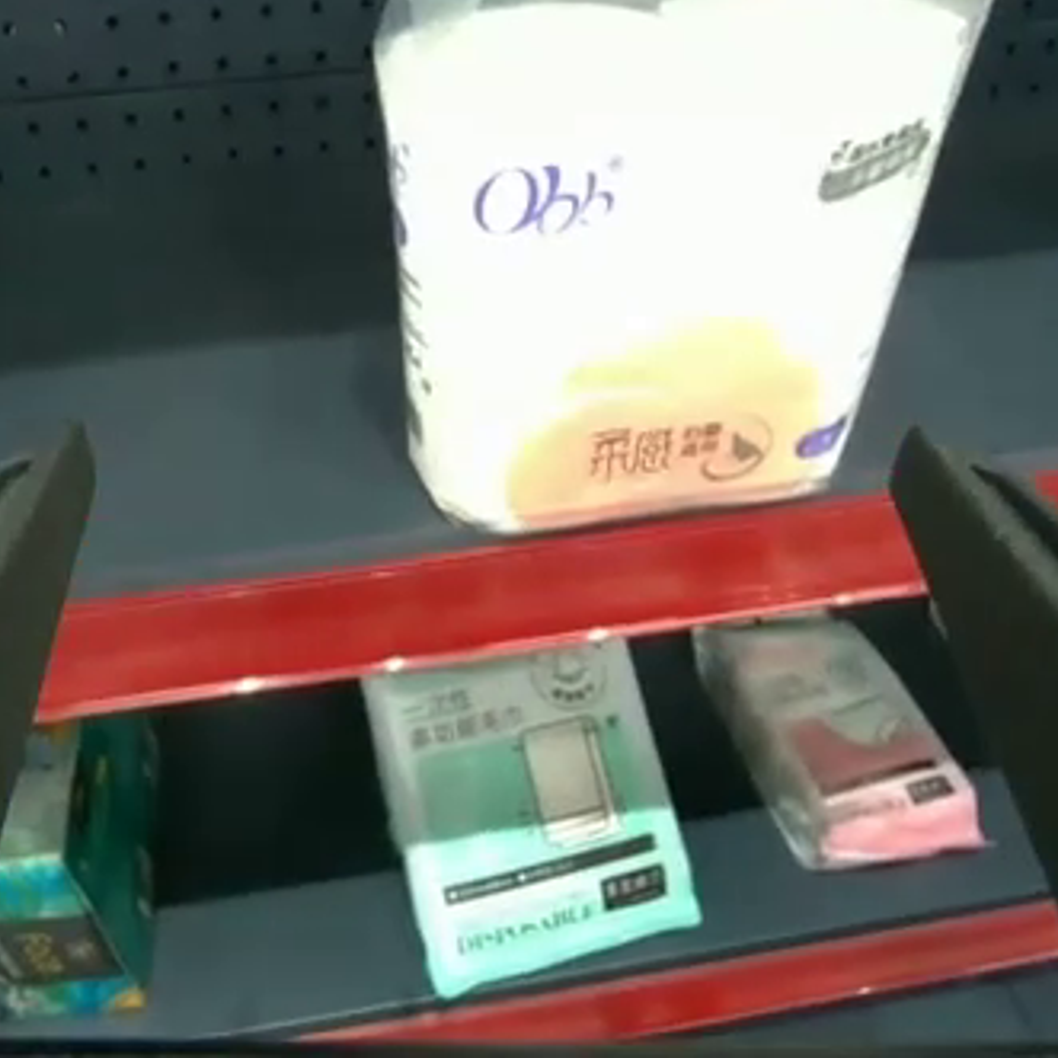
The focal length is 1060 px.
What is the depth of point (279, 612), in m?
0.348
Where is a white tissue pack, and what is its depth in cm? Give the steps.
Pixel: (660, 212)
Endpoints: (394, 220), (918, 220)
Apparent size = 918 - 394 = 524 px
Physical size ~ 15.5 cm
Depth = focal length * physical size / apparent size = 1060 * 15.5 / 524 = 31.4 cm
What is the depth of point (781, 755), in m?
0.691
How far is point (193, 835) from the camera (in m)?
0.676
